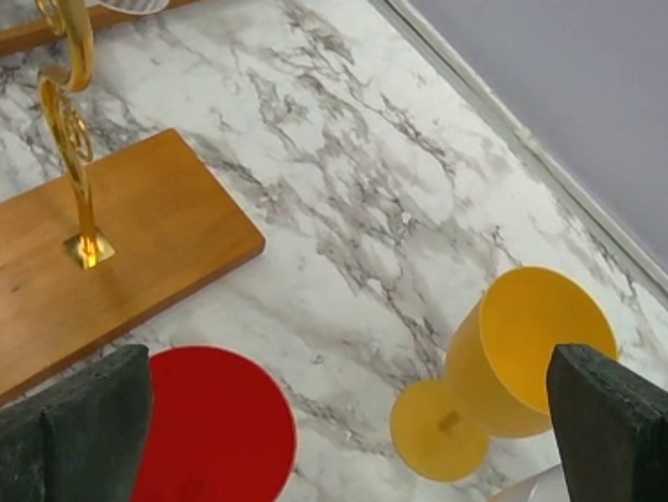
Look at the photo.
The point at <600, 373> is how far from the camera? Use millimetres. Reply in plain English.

The point at <600, 373> lies at roughly 119 millimeters from the camera.

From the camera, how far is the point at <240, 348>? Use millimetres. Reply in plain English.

The point at <240, 348> has a depth from the camera of 499 millimeters.

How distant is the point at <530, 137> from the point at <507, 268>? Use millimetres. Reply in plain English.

Measured in 3D, the distance from the point at <507, 268> to the point at <530, 137> is 158 millimeters.

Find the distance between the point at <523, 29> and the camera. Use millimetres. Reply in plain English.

The estimated depth of the point at <523, 29> from the camera is 640 millimeters.

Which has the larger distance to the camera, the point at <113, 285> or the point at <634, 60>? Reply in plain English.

Between the point at <634, 60> and the point at <113, 285>, the one that lies farther from the camera is the point at <634, 60>.

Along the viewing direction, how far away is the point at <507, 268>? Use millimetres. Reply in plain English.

The distance between the lens and the point at <507, 268> is 589 millimeters.

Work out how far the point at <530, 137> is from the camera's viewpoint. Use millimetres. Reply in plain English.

In camera coordinates, the point at <530, 137> has a depth of 676 millimeters.

